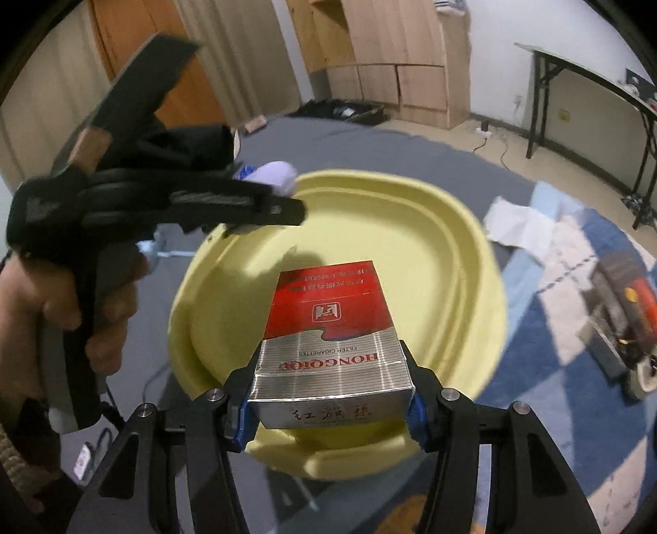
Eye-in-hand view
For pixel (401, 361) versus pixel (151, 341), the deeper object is pixel (151, 341).
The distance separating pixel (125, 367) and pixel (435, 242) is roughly 15.3 in.
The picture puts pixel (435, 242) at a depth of 7.1 in.
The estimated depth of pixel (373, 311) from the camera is 4.5 in.
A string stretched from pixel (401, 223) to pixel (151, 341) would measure 12.5 in.
